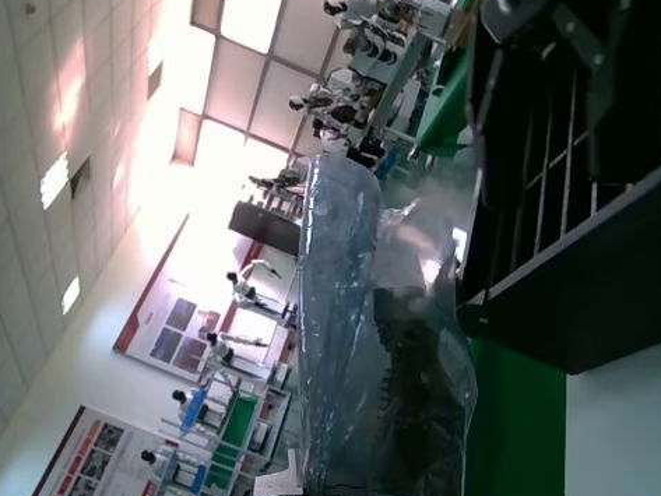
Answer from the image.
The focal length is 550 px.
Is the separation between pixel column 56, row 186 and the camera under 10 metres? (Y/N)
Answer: Y.
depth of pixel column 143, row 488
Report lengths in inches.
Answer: Close to 257.1 inches.
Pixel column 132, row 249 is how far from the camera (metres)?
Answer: Close to 8.450 metres.
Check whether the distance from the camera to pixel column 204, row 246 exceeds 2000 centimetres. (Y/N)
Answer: N.
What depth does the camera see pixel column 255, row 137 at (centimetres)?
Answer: Pixel column 255, row 137 sits about 897.0 centimetres away.
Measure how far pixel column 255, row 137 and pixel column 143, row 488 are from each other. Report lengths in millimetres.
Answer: About 5489 millimetres, straight-line.
